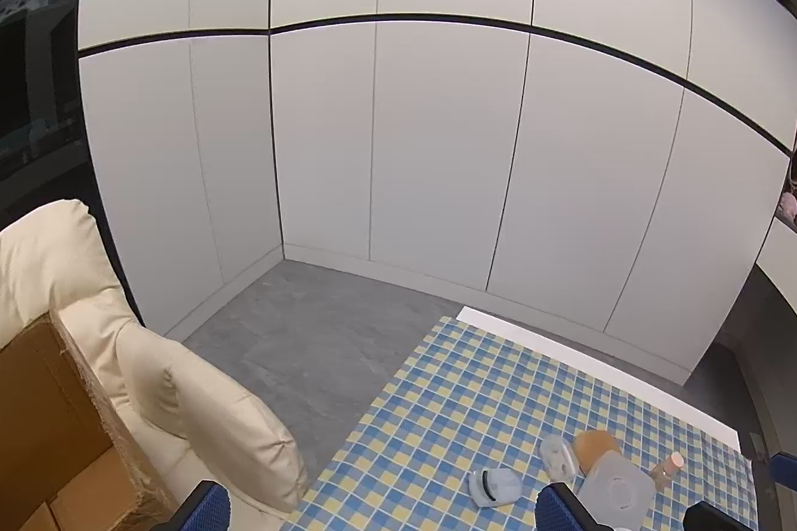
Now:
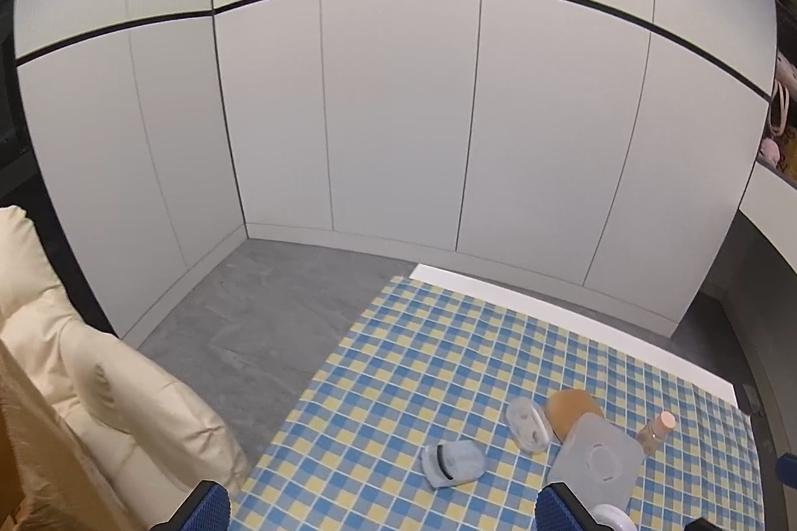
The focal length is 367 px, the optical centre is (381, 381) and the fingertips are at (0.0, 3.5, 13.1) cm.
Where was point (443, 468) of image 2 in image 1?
[487, 491]
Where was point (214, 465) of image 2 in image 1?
[282, 476]
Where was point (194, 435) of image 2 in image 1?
[267, 446]
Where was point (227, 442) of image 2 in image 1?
[295, 455]
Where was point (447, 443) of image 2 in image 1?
[490, 470]
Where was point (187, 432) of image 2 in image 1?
[260, 443]
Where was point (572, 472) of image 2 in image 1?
[593, 500]
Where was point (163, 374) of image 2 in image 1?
[238, 387]
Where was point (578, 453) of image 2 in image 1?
[600, 484]
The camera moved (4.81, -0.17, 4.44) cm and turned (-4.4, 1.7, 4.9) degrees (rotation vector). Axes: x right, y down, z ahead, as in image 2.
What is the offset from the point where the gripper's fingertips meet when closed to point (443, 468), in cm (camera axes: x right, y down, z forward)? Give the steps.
Match in image 1: (487, 491)
Lens distortion: too large to triangulate
Depth ≈ 29.8 cm
Right of the camera ≈ 5.2 cm
Down from the camera ≈ 7.3 cm
Offset = (right, down, depth) − fingertips = (5.2, 7.3, 29.8) − (0.0, 3.5, 13.1) = (5.2, 3.8, 16.7) cm
If I closed now, would that point be between the fingertips? no
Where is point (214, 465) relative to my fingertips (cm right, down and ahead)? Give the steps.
Match in image 1: (282, 476)
Lens distortion: too large to triangulate
Depth ≈ 29.3 cm
Right of the camera ≈ -14.7 cm
Down from the camera ≈ 7.4 cm
Offset = (right, down, depth) − fingertips = (-14.7, 7.4, 29.3) − (0.0, 3.5, 13.1) = (-14.7, 3.9, 16.2) cm
If I closed now, would that point be between the fingertips? no
